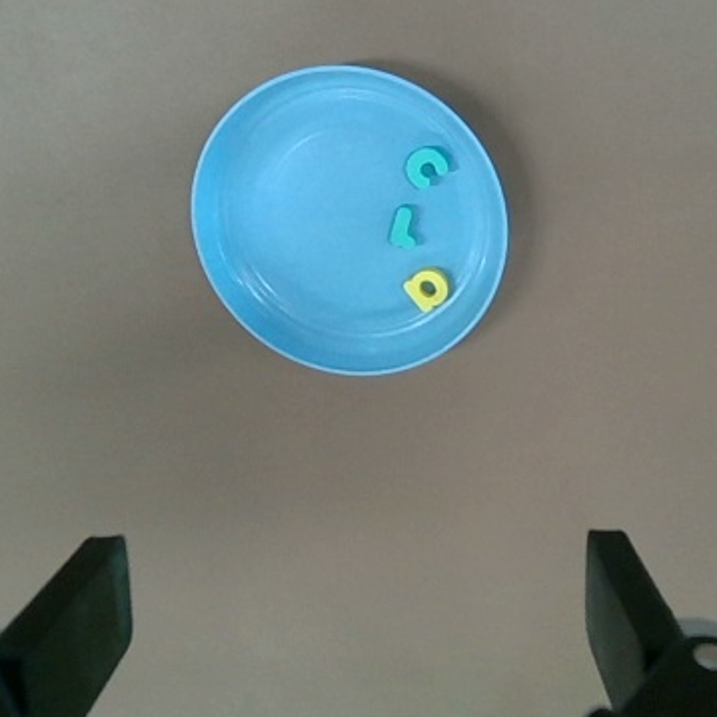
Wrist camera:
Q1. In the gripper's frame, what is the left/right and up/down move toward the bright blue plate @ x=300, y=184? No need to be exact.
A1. 6cm to the left; 8cm up

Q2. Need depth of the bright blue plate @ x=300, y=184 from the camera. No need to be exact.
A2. 48cm

